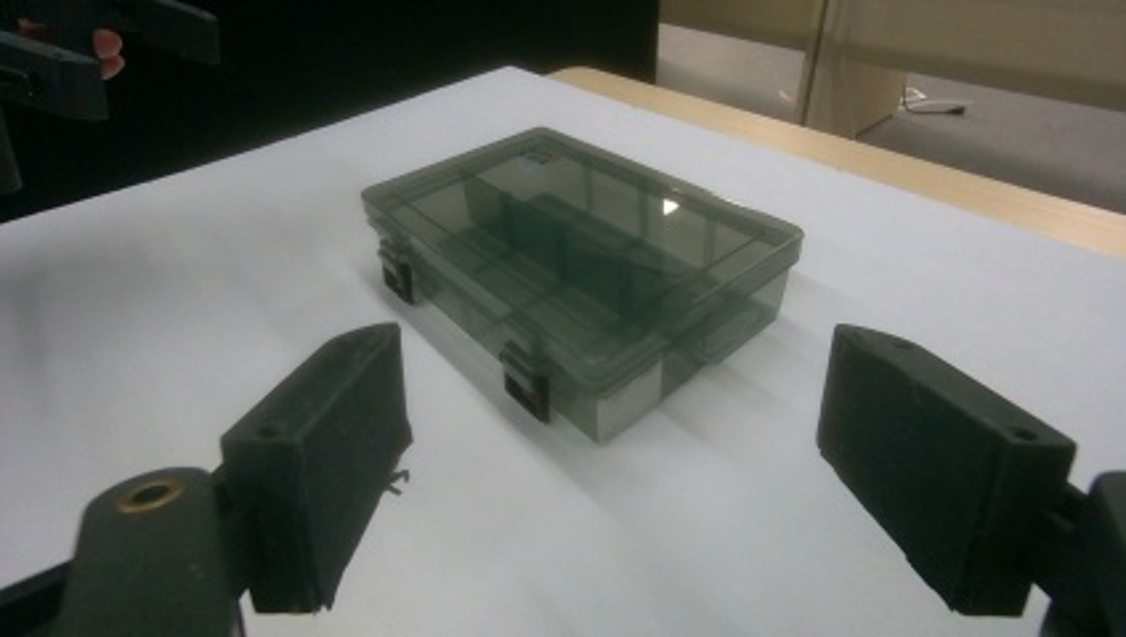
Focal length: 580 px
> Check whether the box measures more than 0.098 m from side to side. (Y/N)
Y.
